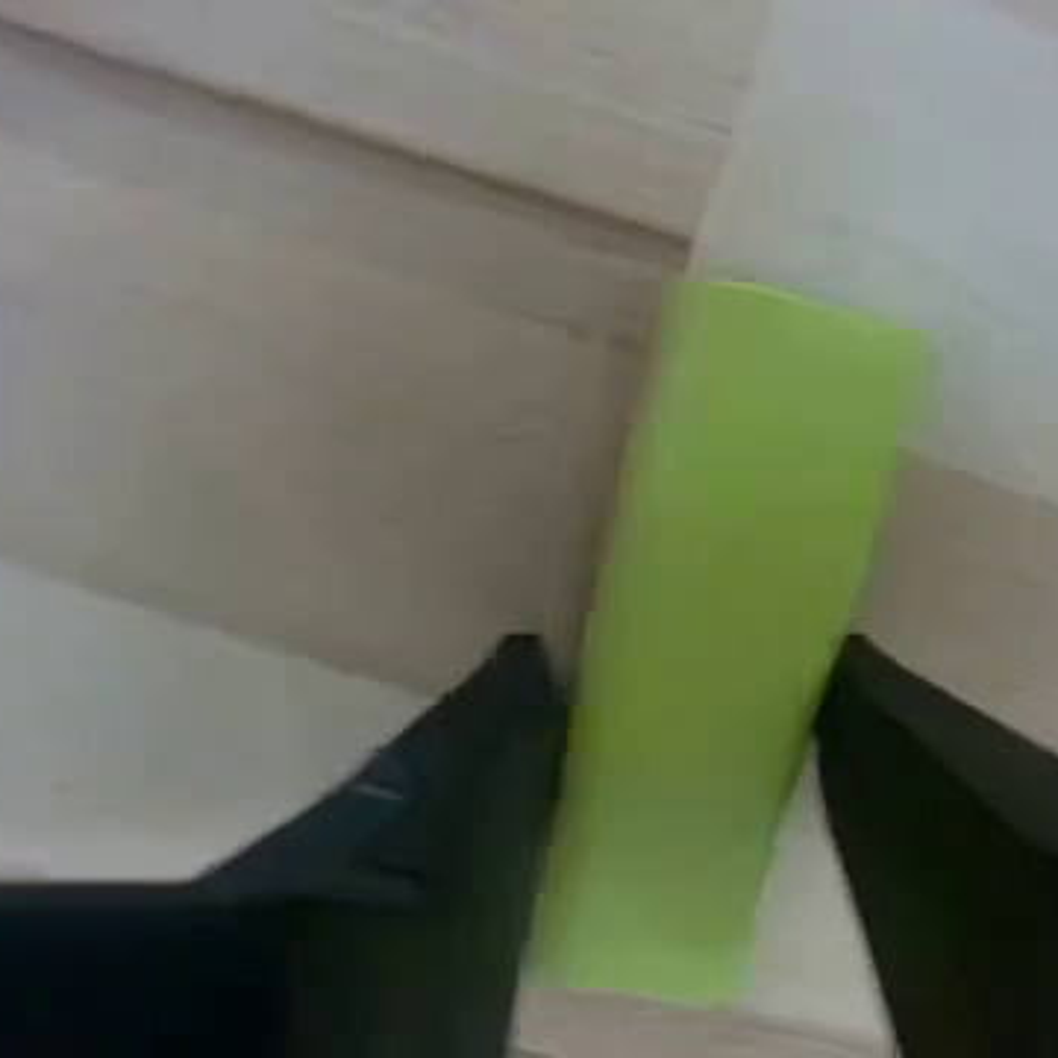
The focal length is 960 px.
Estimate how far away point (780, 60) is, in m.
0.087
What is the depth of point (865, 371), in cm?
8.4
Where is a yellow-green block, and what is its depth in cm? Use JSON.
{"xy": [786, 377], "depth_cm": 8.3}
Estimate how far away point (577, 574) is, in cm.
9.9
